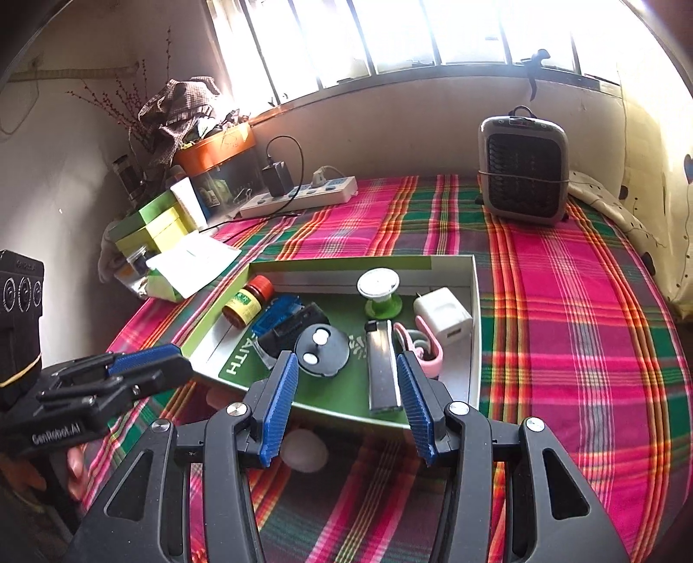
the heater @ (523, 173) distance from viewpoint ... 24.1 centimetres
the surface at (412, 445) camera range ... 14.2 centimetres
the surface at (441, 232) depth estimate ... 30.9 centimetres
